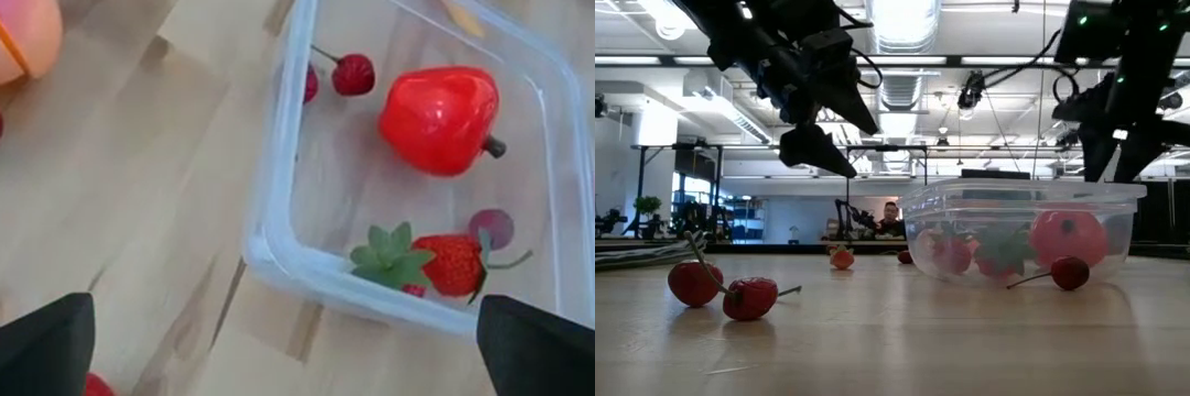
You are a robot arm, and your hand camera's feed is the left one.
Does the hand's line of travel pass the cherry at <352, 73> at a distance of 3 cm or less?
No

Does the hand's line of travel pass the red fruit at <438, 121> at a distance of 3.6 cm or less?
No

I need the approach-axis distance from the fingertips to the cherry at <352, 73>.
Still 20.1 cm.

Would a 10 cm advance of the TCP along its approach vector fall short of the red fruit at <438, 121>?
Yes

